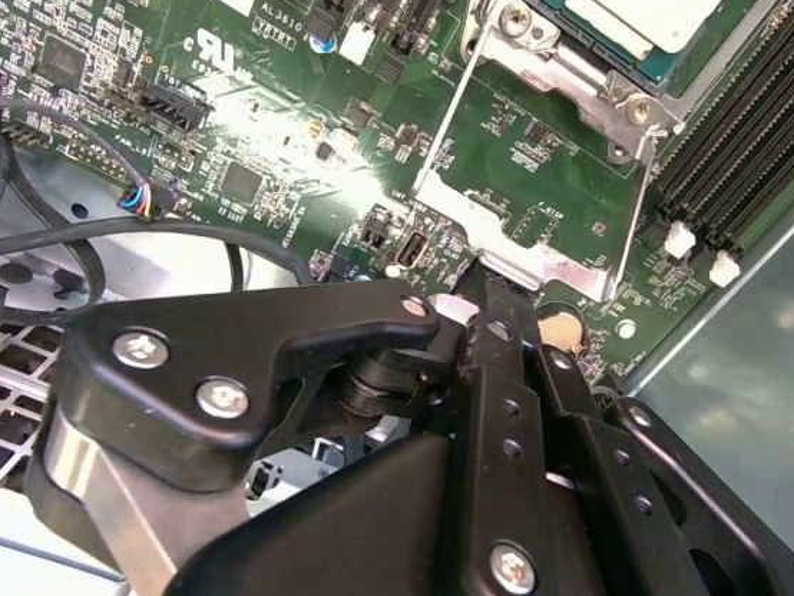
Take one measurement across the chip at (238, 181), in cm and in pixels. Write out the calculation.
Real size ≈ 1.1 cm
Endpoints: (225, 175), (257, 191)
Apparent size = √((257 - 225)² + (191 - 175)²) = 36 px
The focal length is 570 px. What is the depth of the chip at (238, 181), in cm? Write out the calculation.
Depth = focal length × real size / apparent size = 570 × 1.1 / 36 = 17.4 cm
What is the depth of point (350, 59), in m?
0.151
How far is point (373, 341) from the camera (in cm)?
10.3
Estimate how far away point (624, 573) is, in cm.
7.3
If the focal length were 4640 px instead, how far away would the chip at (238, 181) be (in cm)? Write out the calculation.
Depth = focal length × real size / apparent size = 4640 × 1.1 / 36 = 141.8 cm
